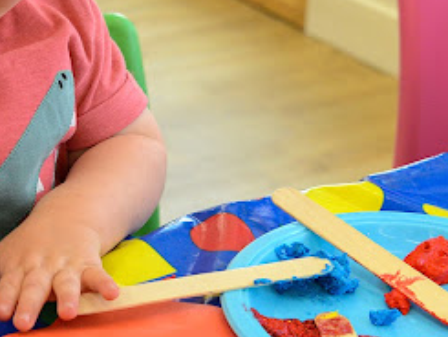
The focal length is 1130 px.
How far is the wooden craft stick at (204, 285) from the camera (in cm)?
66.9
